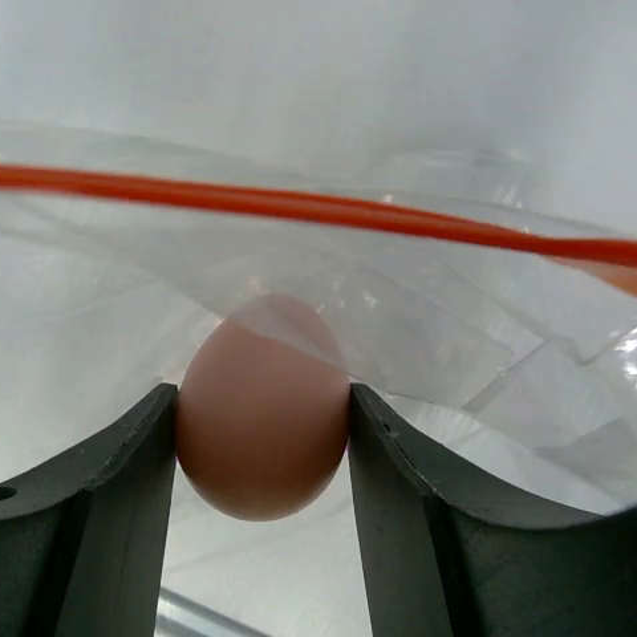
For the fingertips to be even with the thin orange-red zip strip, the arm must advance 10 centimetres.
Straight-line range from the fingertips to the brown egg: 3 centimetres.
